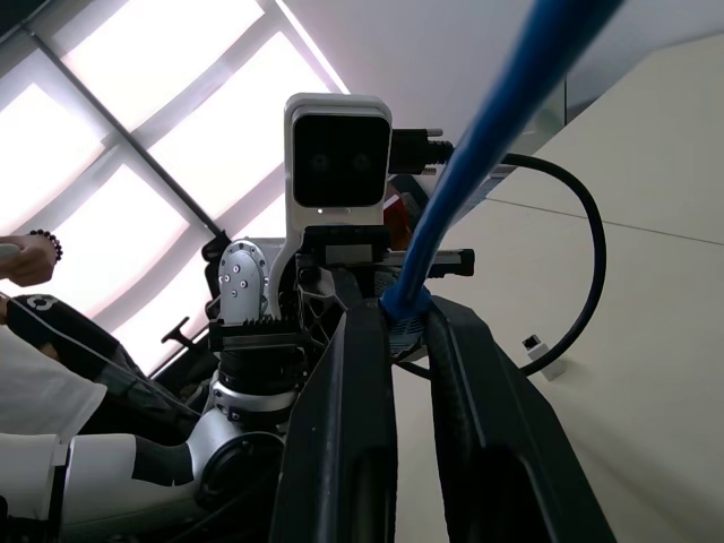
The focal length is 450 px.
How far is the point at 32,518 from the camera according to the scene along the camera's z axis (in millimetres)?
264

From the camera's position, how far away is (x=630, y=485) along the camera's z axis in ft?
0.868

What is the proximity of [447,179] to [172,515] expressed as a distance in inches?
12.98

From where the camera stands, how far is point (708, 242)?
0.374 meters

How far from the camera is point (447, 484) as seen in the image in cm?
6.8

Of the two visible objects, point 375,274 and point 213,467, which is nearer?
point 375,274

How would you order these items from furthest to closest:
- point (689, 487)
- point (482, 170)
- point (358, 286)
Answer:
point (689, 487)
point (358, 286)
point (482, 170)

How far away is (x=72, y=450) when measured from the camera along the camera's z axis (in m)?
0.297

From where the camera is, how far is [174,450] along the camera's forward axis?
1.087 feet

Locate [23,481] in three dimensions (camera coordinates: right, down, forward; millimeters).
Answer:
(-198, 127, 268)

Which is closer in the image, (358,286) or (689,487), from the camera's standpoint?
(358,286)

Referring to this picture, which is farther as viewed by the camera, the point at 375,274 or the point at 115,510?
the point at 115,510

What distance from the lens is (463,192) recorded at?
0.208 ft

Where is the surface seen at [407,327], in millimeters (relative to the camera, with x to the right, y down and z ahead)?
(11, 12, 95)

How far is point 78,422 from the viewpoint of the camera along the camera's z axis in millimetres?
968

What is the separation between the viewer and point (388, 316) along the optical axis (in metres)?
0.092

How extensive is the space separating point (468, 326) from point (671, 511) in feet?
0.842

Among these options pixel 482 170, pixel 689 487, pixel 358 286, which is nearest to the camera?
pixel 482 170

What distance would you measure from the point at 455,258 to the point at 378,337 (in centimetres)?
15.6

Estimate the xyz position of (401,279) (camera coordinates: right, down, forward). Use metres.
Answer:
(0.009, 0.002, 0.087)

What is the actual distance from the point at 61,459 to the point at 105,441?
0.097 feet

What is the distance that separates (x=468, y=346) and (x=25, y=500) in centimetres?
31.3

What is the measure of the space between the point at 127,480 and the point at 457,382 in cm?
31.0
